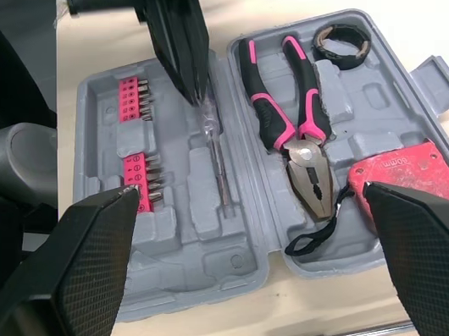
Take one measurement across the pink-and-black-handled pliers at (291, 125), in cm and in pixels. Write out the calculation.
Real size ≈ 4.8 cm
Edges: (260, 136), (326, 115)
Size in the image = √((326 − 260)² + (136 − 115)²) = 69 px
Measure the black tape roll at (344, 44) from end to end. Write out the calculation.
Real size ≈ 4.3 cm
Edges: (320, 29), (364, 57)
Size in the image = √((364 − 320)² + (57 − 29)²) = 52 px
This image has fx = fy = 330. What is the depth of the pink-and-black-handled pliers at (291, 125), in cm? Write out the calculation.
Distance = focal length × real size / size in the image = 330 × 4.8 / 69 = 23.0 cm
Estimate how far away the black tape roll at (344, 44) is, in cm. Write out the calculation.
Distance = focal length × real size / size in the image = 330 × 4.3 / 52 = 27.3 cm
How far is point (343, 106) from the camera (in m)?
0.23
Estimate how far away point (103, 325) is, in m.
0.07
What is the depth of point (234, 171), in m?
0.22
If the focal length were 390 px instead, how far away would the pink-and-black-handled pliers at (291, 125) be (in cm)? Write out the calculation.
Distance = focal length × real size / size in the image = 390 × 4.8 / 69 = 27.1 cm
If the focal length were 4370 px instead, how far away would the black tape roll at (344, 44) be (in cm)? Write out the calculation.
Distance = focal length × real size / size in the image = 4370 × 4.3 / 52 = 361.4 cm
